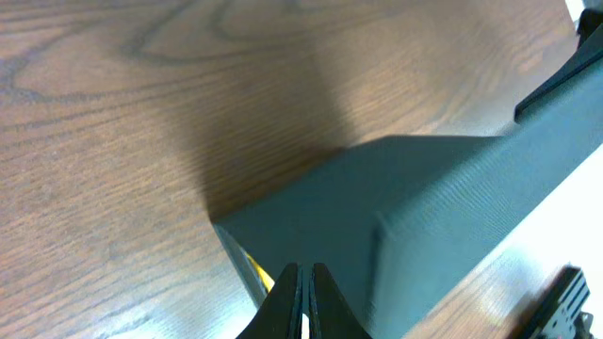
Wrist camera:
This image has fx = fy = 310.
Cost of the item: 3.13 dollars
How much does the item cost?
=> The item costs 3.13 dollars.
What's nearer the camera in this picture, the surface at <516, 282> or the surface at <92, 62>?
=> the surface at <92, 62>
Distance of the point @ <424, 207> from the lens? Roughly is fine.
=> 13 cm
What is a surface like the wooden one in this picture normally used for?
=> A flat wooden surface like this is normally used for putting things on, as with a tabletop.
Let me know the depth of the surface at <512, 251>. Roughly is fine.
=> 53 cm
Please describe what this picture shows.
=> A dark blue-grey, folded-looking object with a bit of yellow at its edge is seen close up above a brown wood-grain surface, with black gripper tips at the bottom and some black parts at the right.
